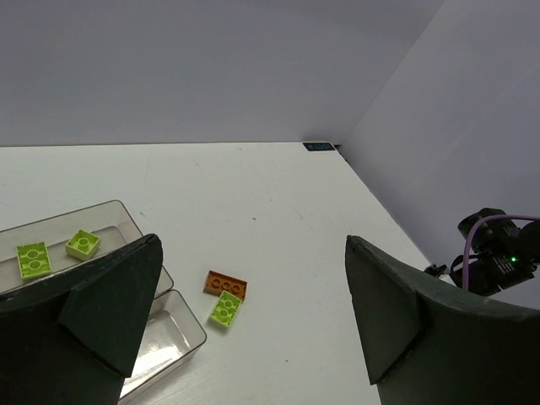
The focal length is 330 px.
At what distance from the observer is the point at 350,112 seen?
2.968ft

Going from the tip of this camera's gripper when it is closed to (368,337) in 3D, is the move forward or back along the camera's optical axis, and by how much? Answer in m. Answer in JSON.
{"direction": "back", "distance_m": 0.035}

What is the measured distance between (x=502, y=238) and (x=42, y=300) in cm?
57.5

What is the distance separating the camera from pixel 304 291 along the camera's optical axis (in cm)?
57.4

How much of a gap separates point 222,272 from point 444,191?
1.904 feet

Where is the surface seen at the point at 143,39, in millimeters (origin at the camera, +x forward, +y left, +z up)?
(492, 180, 249)

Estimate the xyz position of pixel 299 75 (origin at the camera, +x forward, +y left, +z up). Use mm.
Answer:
(705, -77, 278)

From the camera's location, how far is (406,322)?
0.08m

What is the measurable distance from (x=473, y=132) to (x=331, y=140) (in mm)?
363

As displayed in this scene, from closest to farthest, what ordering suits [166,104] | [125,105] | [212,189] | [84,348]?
1. [84,348]
2. [125,105]
3. [166,104]
4. [212,189]

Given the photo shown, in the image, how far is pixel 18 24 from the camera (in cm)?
40.8

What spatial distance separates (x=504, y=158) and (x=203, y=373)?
2.338 ft

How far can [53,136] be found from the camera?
54.7cm

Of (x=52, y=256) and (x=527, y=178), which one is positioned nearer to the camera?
(x=52, y=256)

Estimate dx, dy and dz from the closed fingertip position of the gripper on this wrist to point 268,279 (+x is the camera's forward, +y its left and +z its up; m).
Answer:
(0.412, -0.014, -0.109)

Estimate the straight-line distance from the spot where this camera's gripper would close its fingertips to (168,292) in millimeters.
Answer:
308

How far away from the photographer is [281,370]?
46.7 centimetres

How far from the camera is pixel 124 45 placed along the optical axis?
488 mm

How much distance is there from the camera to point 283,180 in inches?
29.79

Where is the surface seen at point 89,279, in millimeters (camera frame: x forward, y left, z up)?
(92, 48, -21)

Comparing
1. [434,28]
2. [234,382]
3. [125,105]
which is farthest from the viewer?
[434,28]

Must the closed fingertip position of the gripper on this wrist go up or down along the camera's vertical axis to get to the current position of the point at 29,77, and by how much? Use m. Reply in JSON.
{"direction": "up", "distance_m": 0.197}

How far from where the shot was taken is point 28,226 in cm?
39.8

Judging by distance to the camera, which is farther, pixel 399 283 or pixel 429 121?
pixel 429 121

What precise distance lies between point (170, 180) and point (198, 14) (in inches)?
11.05

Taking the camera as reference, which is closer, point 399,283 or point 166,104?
point 399,283

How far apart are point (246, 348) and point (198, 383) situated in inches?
3.21
